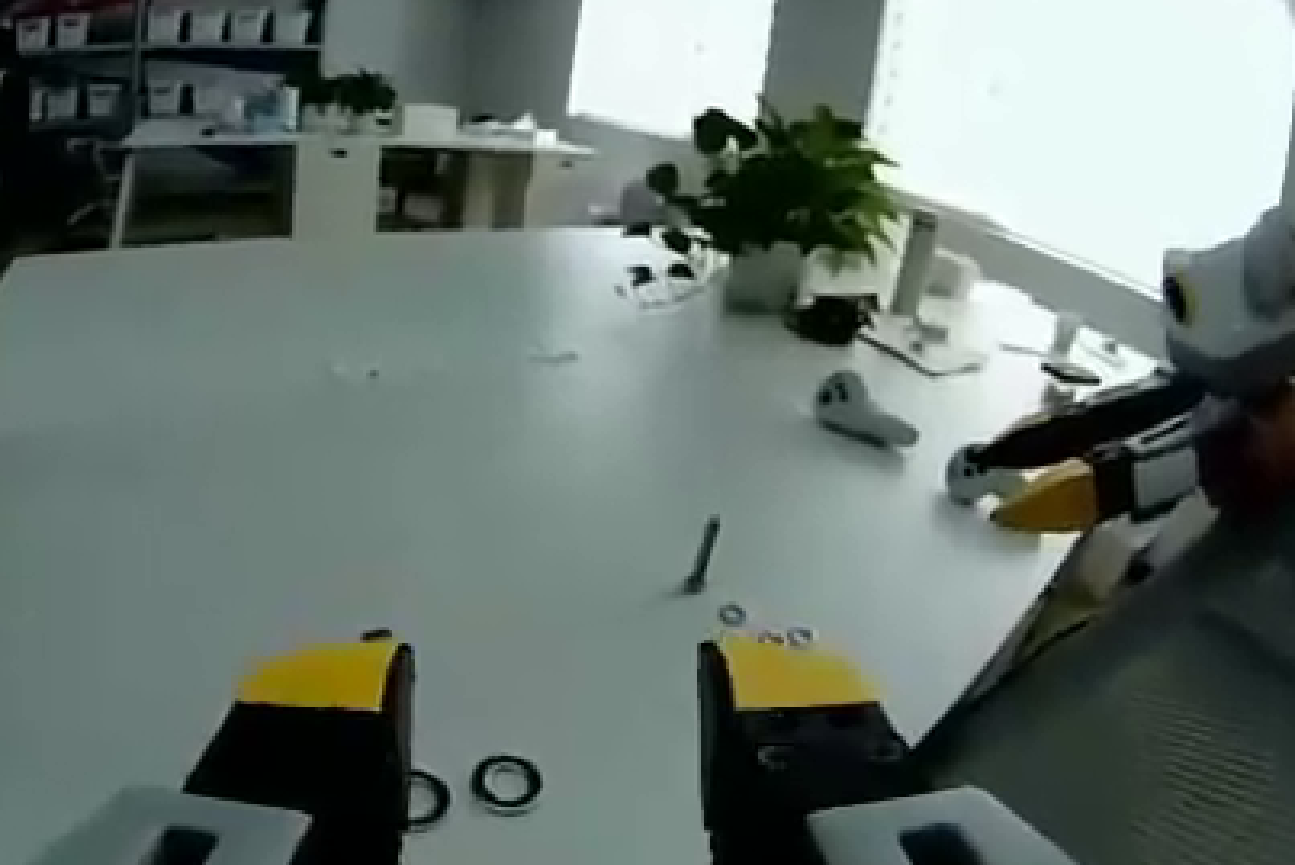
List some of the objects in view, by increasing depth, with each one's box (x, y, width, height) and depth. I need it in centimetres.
1. white VR controller: [813, 370, 106, 77]; 70.1 cm
2. green potted plant: [639, 106, 261, 206]; 100.6 cm
3. green potted plant: [337, 68, 61, 64]; 336.3 cm
4. green potted plant: [292, 71, 49, 61]; 339.3 cm
5. white desk: [109, 119, 485, 129]; 361.8 cm

